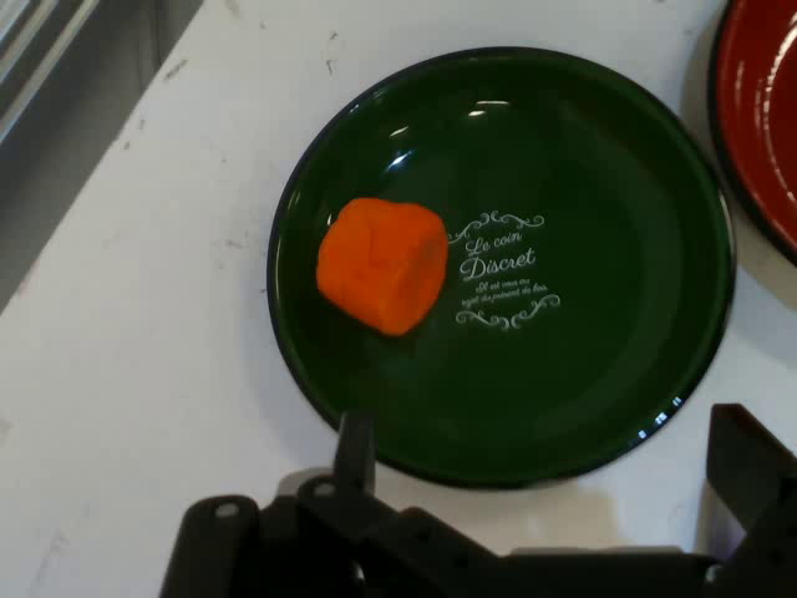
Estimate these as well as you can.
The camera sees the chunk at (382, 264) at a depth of 34.3 cm.
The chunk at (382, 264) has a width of 6.6 cm.
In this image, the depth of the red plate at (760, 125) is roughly 36.9 cm.
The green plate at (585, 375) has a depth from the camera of 36.2 cm.
